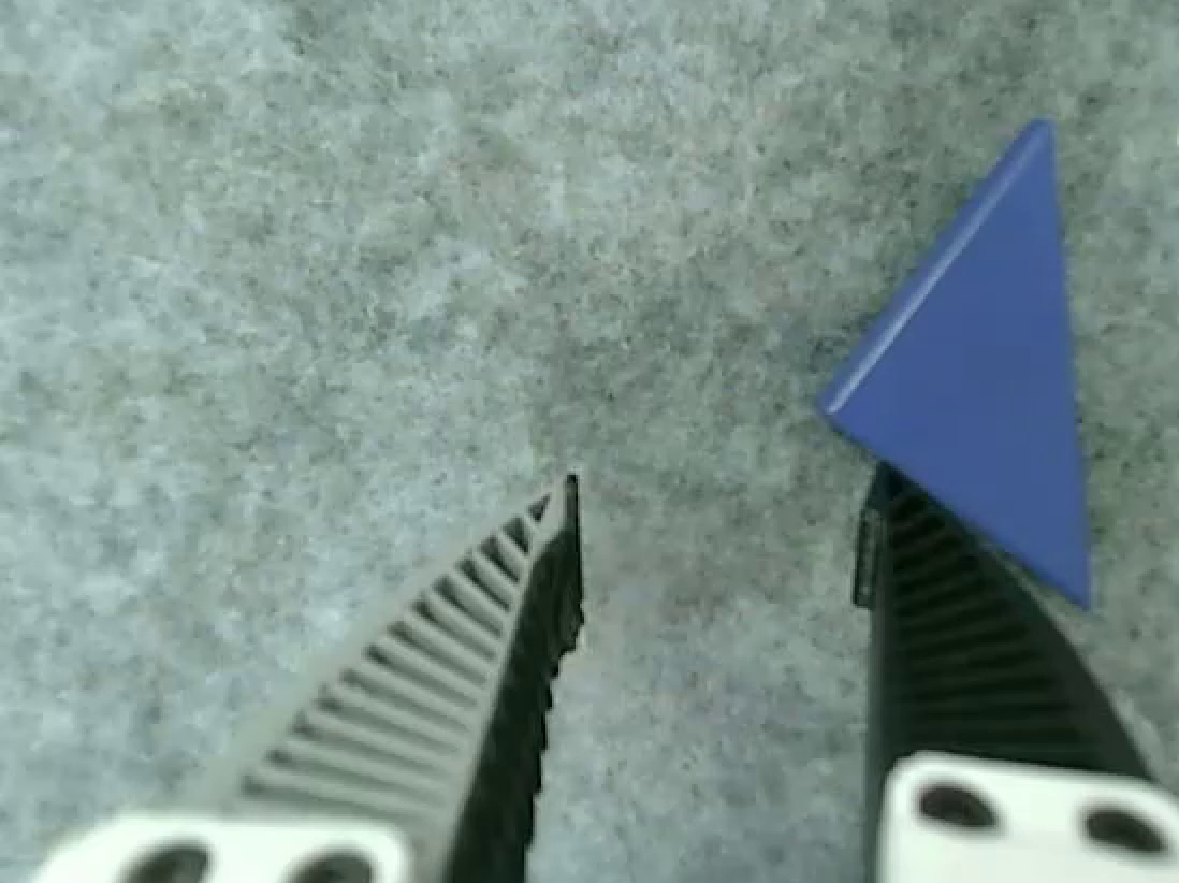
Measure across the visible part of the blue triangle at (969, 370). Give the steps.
Physical span ≈ 3.2 cm
Edge pixels: (832, 383), (1069, 362)
Span in pixels = sqrt((1069 - 832)^2 + (383 - 362)^2) = 238 px
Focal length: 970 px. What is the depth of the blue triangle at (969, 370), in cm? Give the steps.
Depth = focal length * physical span / span in pixels = 970 * 3.2 / 238 = 13.0 cm
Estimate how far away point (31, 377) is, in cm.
12.6
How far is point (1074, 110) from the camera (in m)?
0.137
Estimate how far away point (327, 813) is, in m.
0.075
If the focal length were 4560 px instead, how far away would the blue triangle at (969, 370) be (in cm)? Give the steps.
Depth = focal length * physical span / span in pixels = 4560 * 3.2 / 238 = 61.3 cm
